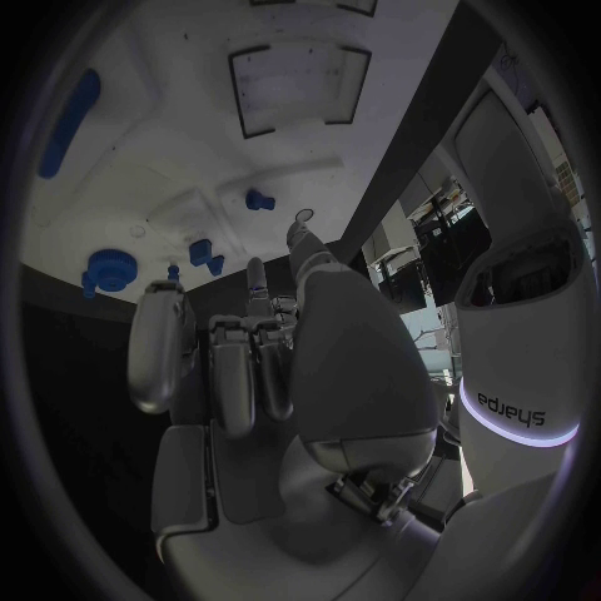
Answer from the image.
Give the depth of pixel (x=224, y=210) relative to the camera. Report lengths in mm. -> About 139 millimetres
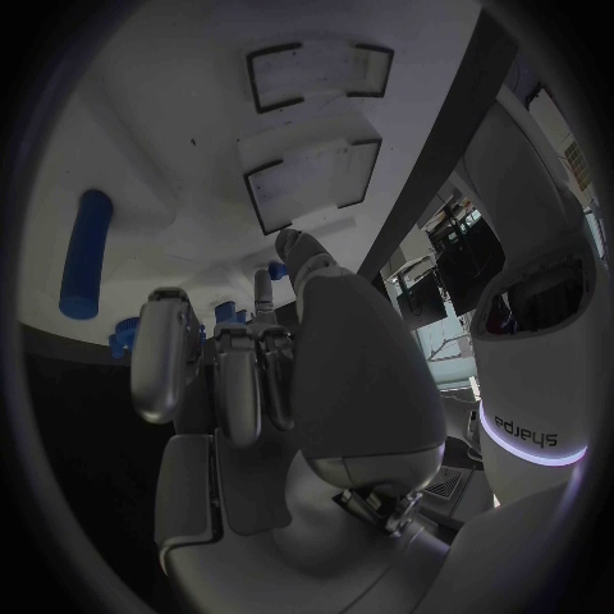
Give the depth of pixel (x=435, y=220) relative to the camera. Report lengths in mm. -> About 802 millimetres
